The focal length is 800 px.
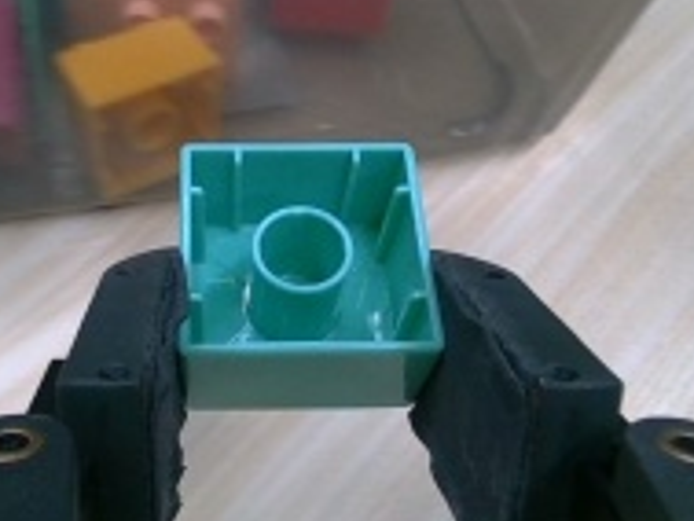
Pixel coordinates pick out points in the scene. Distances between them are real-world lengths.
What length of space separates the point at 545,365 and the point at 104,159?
5.00 inches

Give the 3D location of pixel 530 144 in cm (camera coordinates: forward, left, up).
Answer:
(22.4, -4.8, 3.1)

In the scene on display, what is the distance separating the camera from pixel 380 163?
0.106 metres

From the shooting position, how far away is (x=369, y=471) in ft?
0.553

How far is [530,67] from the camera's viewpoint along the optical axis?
0.615 feet

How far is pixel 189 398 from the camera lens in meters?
0.095

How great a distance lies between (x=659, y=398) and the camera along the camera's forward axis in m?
0.188

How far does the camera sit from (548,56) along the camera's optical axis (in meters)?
0.186

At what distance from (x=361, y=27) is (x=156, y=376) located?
10.4cm

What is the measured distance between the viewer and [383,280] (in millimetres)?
114

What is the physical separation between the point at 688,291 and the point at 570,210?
0.111 ft

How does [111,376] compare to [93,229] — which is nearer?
[111,376]

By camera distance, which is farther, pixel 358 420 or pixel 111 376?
pixel 358 420

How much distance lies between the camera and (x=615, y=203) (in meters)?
0.219

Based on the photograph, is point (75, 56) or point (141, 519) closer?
point (141, 519)

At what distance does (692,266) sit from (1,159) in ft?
0.551

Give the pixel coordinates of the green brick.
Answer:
(306, 280)

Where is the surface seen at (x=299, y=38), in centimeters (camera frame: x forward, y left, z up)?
(15.8, 1.0, 4.4)
